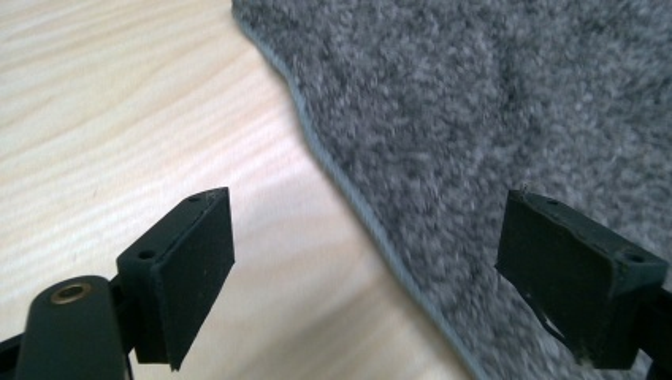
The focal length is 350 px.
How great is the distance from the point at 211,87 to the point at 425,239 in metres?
0.128

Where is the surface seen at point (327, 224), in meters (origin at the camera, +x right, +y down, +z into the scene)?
(-0.004, 0.015, 0.150)

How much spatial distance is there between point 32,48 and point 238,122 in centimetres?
11.6

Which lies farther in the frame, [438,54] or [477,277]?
[438,54]

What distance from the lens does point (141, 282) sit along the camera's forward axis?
0.208 ft

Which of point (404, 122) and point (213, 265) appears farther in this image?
point (404, 122)

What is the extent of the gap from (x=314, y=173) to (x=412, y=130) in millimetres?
54

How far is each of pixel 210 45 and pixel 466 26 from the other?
148mm

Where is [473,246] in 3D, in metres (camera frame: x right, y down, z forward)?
(0.060, 0.024, 0.149)

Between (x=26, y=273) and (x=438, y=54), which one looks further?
(x=438, y=54)

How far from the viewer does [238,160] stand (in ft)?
0.519

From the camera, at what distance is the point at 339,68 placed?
0.182m

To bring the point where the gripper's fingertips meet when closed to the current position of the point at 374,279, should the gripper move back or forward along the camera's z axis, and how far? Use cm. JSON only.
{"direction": "forward", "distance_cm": 2.8}

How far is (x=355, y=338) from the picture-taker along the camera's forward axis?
0.132 meters

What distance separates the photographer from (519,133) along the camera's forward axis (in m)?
0.175

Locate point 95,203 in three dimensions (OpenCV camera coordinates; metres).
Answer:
(-0.103, 0.006, 0.146)

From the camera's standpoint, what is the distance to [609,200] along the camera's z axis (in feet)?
0.535

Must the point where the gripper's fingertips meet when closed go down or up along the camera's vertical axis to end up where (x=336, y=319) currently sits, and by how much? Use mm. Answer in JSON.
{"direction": "down", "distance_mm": 43}

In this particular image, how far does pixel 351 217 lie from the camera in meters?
0.152

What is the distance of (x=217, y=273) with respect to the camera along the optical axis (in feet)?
0.295

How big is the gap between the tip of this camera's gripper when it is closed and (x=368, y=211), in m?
0.039

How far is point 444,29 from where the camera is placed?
20.1 centimetres

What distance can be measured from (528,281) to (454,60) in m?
0.142

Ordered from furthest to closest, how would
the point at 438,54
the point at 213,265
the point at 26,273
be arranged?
the point at 438,54 > the point at 26,273 > the point at 213,265

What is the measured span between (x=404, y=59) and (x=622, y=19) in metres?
0.148

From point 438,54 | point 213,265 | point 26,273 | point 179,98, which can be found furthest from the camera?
point 438,54

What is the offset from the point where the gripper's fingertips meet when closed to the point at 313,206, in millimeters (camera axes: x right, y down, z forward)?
(-20, 0, 39)
